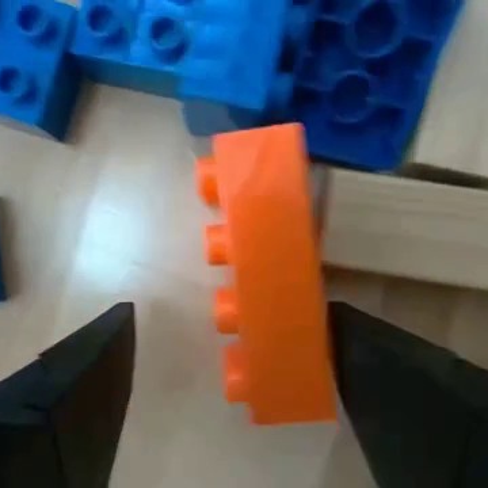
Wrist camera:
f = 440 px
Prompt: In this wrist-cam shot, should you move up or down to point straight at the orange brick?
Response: up

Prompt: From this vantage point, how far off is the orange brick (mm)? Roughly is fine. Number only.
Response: 91

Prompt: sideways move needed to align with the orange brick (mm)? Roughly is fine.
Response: right: 7

